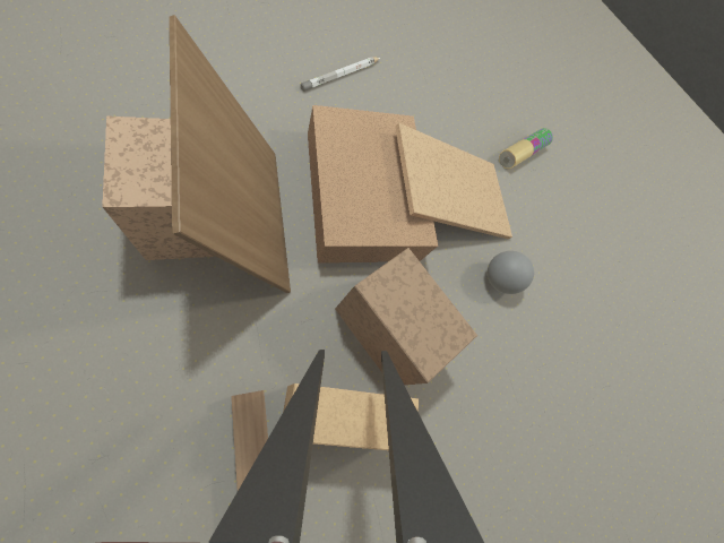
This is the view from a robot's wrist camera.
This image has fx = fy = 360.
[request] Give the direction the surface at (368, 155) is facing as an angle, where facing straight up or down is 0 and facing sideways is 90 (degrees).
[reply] 0
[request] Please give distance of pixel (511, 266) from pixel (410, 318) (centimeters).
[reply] 12.8
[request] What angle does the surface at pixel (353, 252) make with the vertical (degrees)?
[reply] 0
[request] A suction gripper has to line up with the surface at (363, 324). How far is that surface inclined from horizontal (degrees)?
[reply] 90
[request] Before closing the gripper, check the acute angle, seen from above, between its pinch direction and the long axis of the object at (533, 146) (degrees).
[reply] 38
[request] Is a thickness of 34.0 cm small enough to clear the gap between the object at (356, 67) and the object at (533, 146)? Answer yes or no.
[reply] No.
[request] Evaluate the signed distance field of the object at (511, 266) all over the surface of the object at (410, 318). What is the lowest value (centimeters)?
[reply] 7.8
